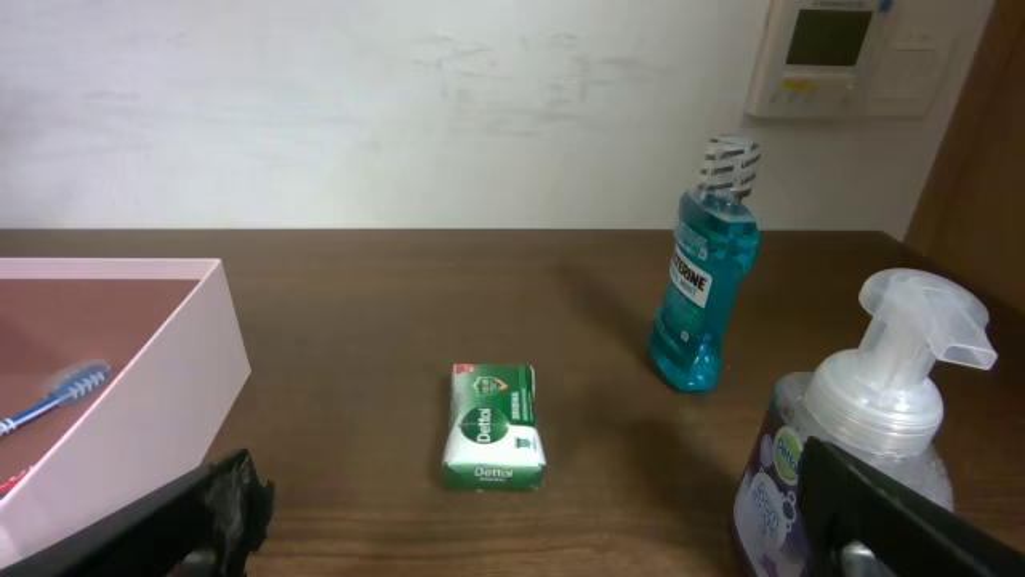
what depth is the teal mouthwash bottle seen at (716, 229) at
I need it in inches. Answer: 12.9 inches
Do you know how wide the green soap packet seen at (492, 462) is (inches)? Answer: 2.0 inches
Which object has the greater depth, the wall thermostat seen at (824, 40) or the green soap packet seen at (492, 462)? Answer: The wall thermostat
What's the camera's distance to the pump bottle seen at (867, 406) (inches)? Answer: 7.6 inches
